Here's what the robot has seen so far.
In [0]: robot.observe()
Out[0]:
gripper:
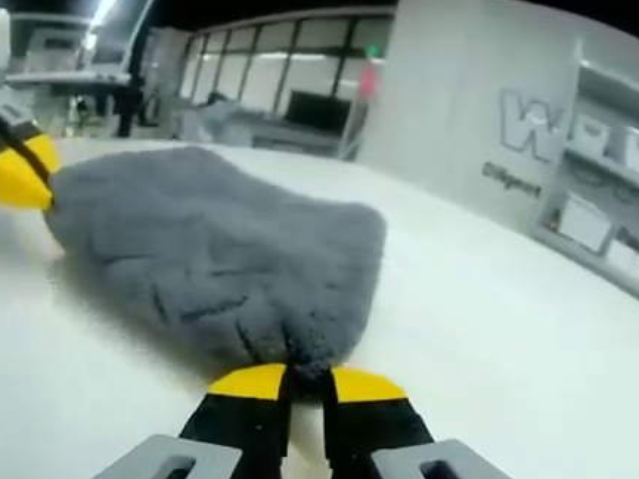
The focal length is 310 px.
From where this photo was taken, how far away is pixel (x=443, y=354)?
The picture puts pixel (x=443, y=354) at a depth of 0.20m.
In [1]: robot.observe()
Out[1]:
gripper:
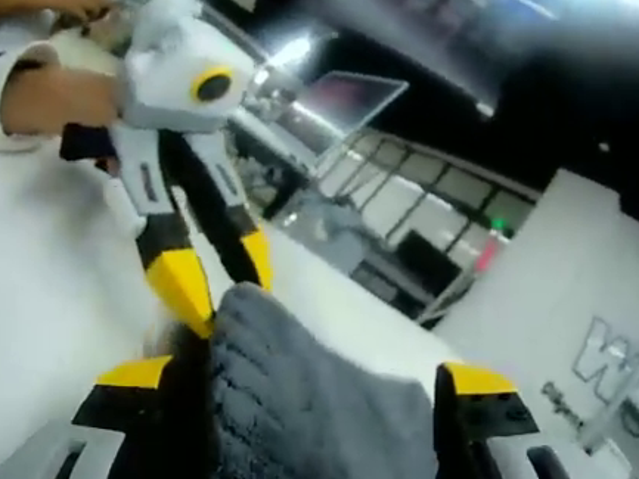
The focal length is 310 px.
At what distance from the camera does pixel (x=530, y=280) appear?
Looking through the camera, pixel (x=530, y=280) is about 2.42m away.
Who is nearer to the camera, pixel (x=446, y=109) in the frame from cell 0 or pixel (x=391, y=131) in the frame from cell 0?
Between pixel (x=446, y=109) in the frame from cell 0 and pixel (x=391, y=131) in the frame from cell 0, the one closer to the camera is pixel (x=446, y=109) in the frame from cell 0.
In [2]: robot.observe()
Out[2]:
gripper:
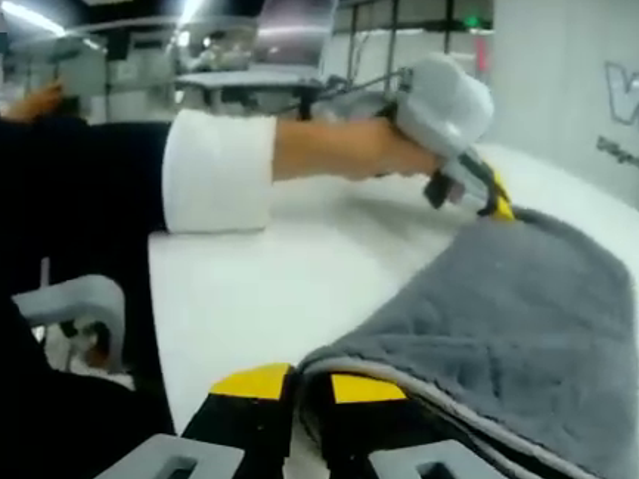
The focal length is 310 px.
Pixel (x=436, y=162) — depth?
The depth of pixel (x=436, y=162) is 0.25m.
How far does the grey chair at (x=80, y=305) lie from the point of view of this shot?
The distance from the camera to the grey chair at (x=80, y=305) is 0.29m.
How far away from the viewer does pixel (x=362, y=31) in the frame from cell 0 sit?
In camera coordinates, pixel (x=362, y=31) in the frame from cell 0 has a depth of 3.24m.
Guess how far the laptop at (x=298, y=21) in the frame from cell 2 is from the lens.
The camera is separated from the laptop at (x=298, y=21) in the frame from cell 2 by 0.60m.
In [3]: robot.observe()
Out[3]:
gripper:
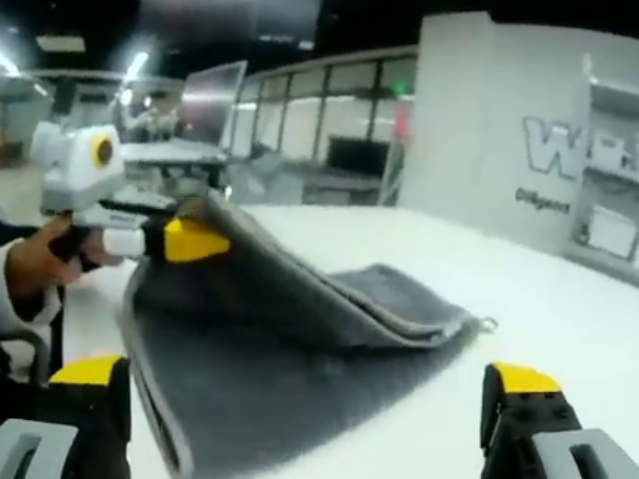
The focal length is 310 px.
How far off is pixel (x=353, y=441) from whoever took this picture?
From the viewpoint of this photo, pixel (x=353, y=441) is 0.17m away.
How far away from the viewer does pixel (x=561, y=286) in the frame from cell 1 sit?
The picture puts pixel (x=561, y=286) in the frame from cell 1 at a depth of 2.17m.
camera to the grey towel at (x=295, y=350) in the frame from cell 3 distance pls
From the lens, the grey towel at (x=295, y=350) in the frame from cell 3 is about 0.26m away.
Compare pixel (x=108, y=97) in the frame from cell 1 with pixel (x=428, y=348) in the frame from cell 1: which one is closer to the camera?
Between pixel (x=108, y=97) in the frame from cell 1 and pixel (x=428, y=348) in the frame from cell 1, the lens is nearest to pixel (x=108, y=97) in the frame from cell 1.
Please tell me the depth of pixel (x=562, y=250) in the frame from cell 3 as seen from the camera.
From the lens, pixel (x=562, y=250) in the frame from cell 3 is about 2.01m away.
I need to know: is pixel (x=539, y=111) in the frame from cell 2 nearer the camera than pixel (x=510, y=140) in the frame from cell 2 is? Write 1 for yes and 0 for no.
1
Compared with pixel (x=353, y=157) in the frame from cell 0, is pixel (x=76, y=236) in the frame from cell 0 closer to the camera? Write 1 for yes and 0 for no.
1
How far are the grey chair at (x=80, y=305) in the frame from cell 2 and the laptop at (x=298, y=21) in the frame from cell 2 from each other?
distance from the grey chair at (x=80, y=305) in the frame from cell 2 to the laptop at (x=298, y=21) in the frame from cell 2 is roughly 0.72m
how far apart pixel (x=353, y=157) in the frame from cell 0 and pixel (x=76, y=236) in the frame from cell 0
distance from pixel (x=353, y=157) in the frame from cell 0 to pixel (x=76, y=236) in the frame from cell 0 is roughly 3.22m
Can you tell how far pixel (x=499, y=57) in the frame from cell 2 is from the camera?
From the lens, pixel (x=499, y=57) in the frame from cell 2 is about 2.32m away.
